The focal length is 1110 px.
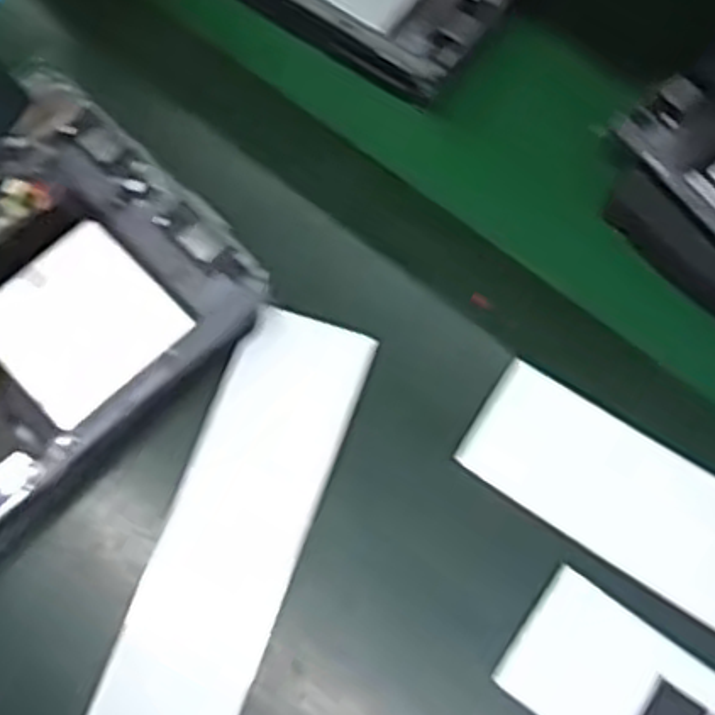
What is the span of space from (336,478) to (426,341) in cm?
7.8

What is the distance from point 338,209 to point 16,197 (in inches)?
6.03

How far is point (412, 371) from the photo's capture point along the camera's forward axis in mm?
513

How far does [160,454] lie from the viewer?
49.7 centimetres

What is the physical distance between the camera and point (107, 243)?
50.8 cm

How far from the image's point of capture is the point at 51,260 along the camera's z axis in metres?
0.504

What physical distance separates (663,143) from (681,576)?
8.17 inches

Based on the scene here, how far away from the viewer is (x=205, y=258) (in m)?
0.504

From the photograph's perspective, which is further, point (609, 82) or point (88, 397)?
point (609, 82)

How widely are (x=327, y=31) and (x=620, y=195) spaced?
0.171 m

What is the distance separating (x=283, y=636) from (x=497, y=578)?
9.4cm

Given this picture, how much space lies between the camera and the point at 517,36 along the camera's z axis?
0.594 m

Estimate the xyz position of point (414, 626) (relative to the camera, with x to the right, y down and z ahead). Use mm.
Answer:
(23, 113, 475)

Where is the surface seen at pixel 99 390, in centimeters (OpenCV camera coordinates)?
(-11.3, 1.4, 48.0)

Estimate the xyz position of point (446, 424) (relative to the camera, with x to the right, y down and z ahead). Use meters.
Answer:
(0.040, 0.030, 0.505)

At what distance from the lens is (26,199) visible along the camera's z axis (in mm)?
510

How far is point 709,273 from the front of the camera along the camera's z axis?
0.525 metres

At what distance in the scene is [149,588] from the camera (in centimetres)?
47.5

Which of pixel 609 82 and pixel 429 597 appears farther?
pixel 609 82

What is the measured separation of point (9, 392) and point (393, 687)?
206 millimetres

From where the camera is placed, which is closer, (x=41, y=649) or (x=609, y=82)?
(x=41, y=649)
